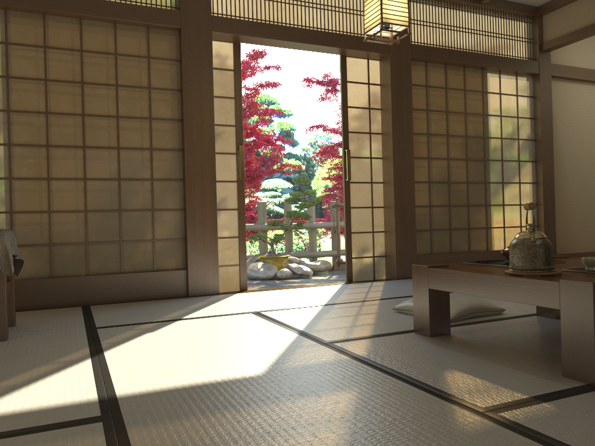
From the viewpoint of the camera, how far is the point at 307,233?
11527 millimetres

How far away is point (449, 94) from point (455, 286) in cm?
366

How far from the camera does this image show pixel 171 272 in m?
4.23

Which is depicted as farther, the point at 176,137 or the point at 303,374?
the point at 176,137

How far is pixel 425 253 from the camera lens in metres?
5.33

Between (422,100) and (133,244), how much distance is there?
322 cm

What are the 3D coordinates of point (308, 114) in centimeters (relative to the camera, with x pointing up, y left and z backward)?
(243, -24, -1155)

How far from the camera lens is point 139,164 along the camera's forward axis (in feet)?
13.7

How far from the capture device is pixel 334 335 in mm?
2634

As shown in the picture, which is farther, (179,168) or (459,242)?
(459,242)

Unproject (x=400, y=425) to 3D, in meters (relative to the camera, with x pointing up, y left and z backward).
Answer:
(-0.57, -0.29, -1.45)

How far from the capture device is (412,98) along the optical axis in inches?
204

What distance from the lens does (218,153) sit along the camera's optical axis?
4.56 metres

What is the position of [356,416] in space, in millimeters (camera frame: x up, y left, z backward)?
(-574, -175, -1530)

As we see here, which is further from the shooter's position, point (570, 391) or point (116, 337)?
point (116, 337)

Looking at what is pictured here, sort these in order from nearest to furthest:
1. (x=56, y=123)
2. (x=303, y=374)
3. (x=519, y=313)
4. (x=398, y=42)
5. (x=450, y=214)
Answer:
(x=303, y=374) < (x=519, y=313) < (x=398, y=42) < (x=56, y=123) < (x=450, y=214)

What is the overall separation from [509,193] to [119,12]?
4392 millimetres

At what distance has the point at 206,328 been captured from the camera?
2.91m

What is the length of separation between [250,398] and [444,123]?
443cm

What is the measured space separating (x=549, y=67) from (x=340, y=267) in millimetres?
3669

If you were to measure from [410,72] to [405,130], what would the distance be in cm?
59

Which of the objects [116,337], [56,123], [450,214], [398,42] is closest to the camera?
[116,337]

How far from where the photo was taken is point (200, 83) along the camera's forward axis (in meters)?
4.30
